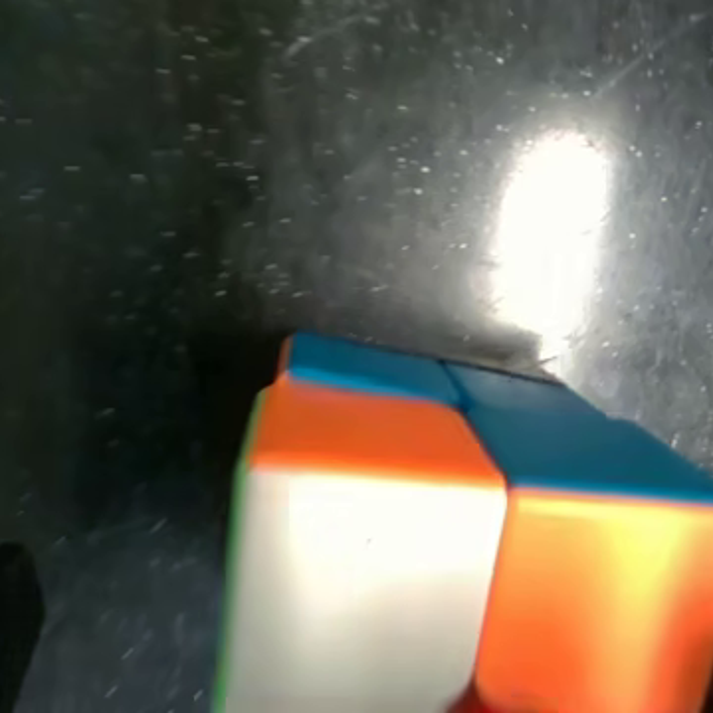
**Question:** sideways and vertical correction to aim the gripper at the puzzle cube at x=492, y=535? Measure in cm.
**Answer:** Jog 1.5 cm right and 2.6 cm up.

